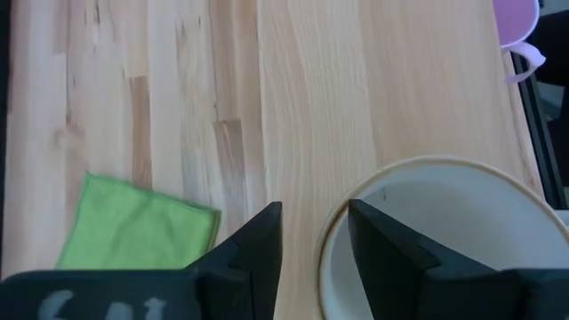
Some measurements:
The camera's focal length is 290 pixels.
**Question:** Compared with panning left, does panning the camera right carry less or more chance of the mug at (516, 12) blocking the middle of the view?
**Answer:** More

**Question:** Where would the handle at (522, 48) land, bottom or top, once the image is given a quarter-turn clockwise?
**Answer:** Bottom

**Question:** In photo terms, if a rope tied to the handle is pulled rightwards, does the handle move away from the centre or toward the centre?
**Answer:** Away from the centre

**Question:** In a list sorted by decreasing x-coordinate, would an object exactly at the image centre come before or after the mug?
**Answer:** After

